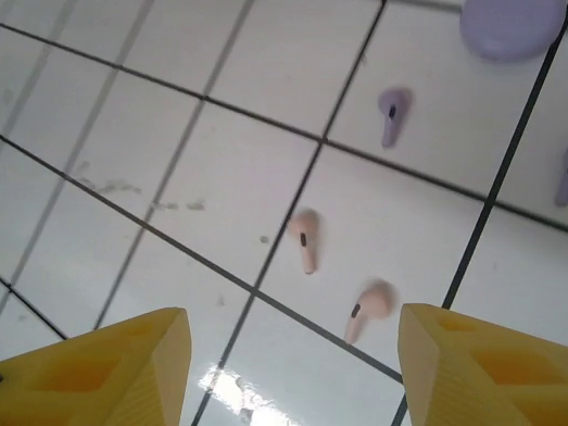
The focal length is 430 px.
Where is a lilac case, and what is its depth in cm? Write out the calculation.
Location: (513, 13)
Edges: (463, 5), (562, 25)
Size in pixels = √((562 − 463)² + (25 − 5)²) = 101 px
True size ≈ 4.9 cm
Depth = focal length × true size ÷ size in pixels = 430 × 4.9 ÷ 101 = 20.9 cm
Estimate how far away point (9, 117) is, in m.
0.401
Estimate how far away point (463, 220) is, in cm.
22.0
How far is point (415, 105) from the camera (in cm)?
24.5
